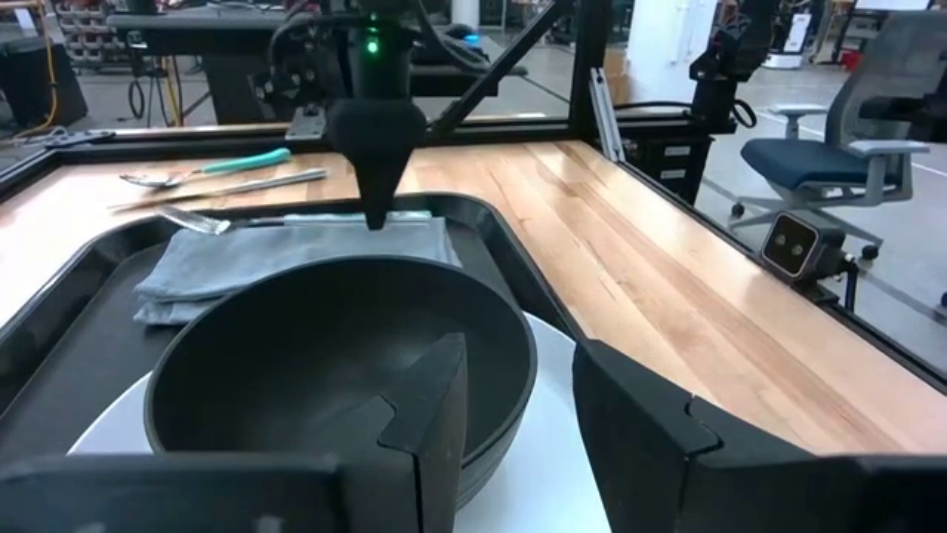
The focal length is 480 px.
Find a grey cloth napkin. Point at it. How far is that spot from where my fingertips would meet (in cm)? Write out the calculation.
Where the fingertips would meet: at (522, 354), depth ≈ 11.0 cm
Grey cloth napkin: at (209, 265), depth ≈ 38.4 cm
Forward = object depth − fingertip depth = 38.4 − 11.0 = 27.4 cm
Right of the fingertips ≈ -22.7 cm
Down from the fingertips ≈ -2.3 cm
Total distance = √(forward² + right² + down²) = √(27.4² + (-22.7)² + (-2.3)²) = 35.7 cm
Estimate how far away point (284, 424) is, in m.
0.246
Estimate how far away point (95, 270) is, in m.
0.403
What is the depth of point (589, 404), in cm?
9.2
